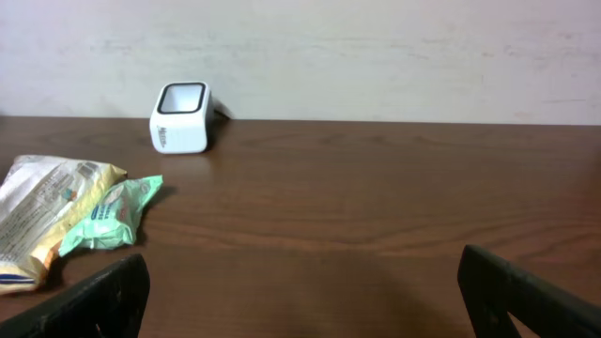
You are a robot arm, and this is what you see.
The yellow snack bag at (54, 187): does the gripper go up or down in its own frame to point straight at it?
down
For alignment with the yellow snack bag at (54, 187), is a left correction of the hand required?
yes
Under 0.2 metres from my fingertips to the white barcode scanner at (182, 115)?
no
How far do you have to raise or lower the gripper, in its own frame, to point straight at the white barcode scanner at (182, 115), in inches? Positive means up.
-2.0
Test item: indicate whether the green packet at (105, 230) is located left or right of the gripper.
left
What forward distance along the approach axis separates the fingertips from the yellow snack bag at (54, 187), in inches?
8.6
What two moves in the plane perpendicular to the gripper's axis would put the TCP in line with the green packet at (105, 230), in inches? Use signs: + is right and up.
(-7.7, -4.4)
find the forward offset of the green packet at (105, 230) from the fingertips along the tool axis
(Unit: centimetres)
17.7
